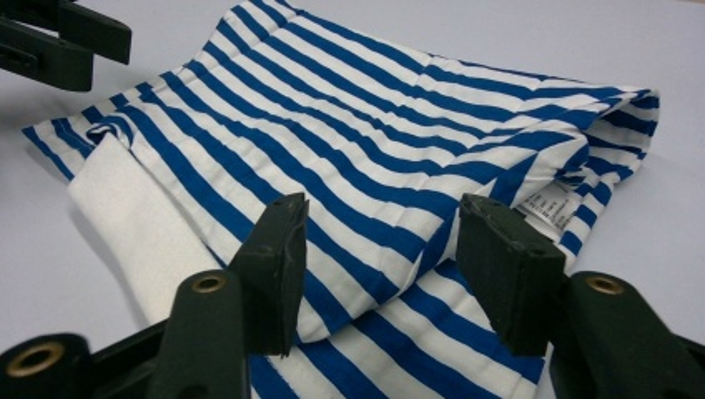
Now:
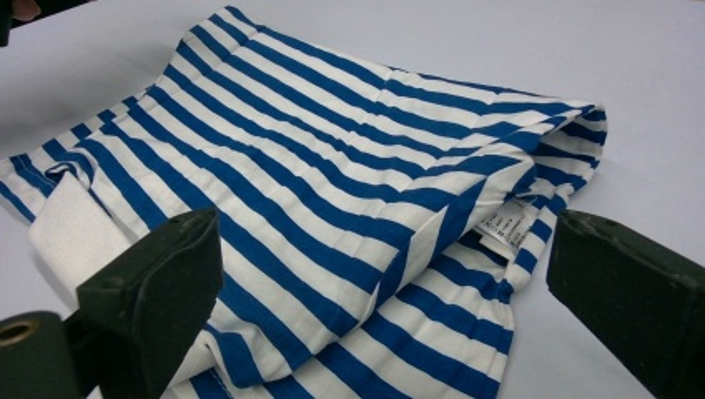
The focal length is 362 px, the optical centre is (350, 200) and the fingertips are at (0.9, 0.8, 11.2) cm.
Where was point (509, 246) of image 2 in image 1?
[554, 228]
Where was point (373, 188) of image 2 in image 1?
[414, 164]
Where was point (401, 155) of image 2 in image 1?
[442, 134]
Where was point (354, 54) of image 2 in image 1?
[393, 40]
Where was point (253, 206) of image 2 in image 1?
[292, 175]
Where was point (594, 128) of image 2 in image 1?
[644, 118]
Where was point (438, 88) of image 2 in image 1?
[479, 74]
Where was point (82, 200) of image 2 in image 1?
[123, 158]
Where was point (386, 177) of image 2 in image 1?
[428, 153]
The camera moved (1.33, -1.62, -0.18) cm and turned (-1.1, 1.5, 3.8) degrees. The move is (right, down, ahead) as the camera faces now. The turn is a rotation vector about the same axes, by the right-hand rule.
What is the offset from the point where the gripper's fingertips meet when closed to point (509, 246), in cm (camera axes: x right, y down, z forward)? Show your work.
In image 1: (554, 228)
Lens distortion: small
Corrected for the turn = (554, 228) rotated by (1.1, -1.5, -3.8) degrees = (543, 208)
Shift in y = 208 - 246 = -38 px
Pixels from centre = 208 - 200 = 8 px
Depth = (focal length * move down - pixels from centre * move ahead) / shift = (362 * (-1.62) - 8 * (-0.18)) / (-38) = (-586.44 - (-1.44)) / (-38) = -585 / (-38) = 15.4 cm
Right of the camera = (x - centre x) * depth / focal length = (509 - 350) * 15.4 / 362 = 6.8 cm
Down from the camera = (y - centre y) * depth / focal length = (246 - 200) * 15.4 / 362 = 2.0 cm
From the fingertips = (right, down, depth) - fingertips = (6.8, 2.0, 15.4) - (0.9, 0.8, 11.2) = (5.9, 1.2, 4.2) cm
Would closing now pinch that exact spot? no
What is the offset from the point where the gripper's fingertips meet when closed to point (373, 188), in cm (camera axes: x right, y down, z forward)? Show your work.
In image 1: (414, 164)
Lens distortion: small
Corrected for the turn = (414, 164) rotated by (1.1, -1.5, -3.8) degrees = (402, 153)
Shift in y = 153 - 188 = -35 px
Pixels from centre = 153 - 200 = -47 px
Depth = (focal length * move down - pixels from centre * move ahead) / shift = (362 * (-1.62) - (-47) * (-0.18)) / (-35) = (-586.44 - 8.46) / (-35) = -594.9 / (-35) = 17.0 cm
Right of the camera = (x - centre x) * depth / focal length = (373 - 350) * 17.0 / 362 = 1.1 cm
Down from the camera = (y - centre y) * depth / focal length = (188 - 200) * 17.0 / 362 = -0.6 cm
From the fingertips = (right, down, depth) - fingertips = (1.1, -0.6, 17.0) - (0.9, 0.8, 11.2) = (0.2, -1.4, 5.8) cm
Would closing now pinch that exact spot? no
